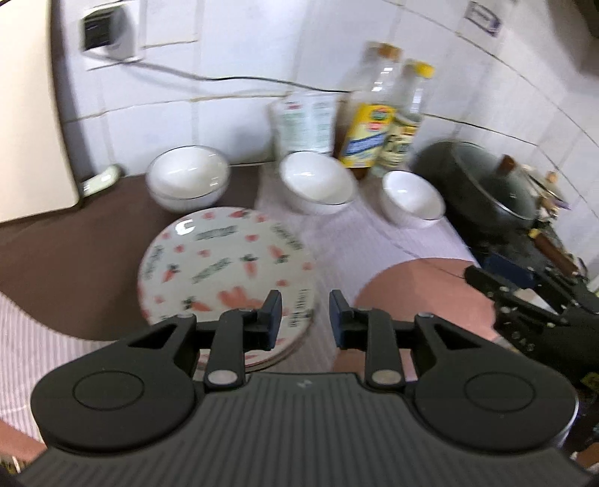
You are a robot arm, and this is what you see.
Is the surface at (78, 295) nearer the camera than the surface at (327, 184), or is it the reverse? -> The surface at (78, 295).
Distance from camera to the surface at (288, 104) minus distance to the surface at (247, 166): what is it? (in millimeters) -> -79 millimeters.
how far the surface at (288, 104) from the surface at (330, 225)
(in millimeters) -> 204 millimeters.
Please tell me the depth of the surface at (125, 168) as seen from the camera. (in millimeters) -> 411 millimeters.
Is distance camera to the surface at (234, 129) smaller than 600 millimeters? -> Yes.
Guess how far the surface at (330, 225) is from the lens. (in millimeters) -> 445 millimeters.
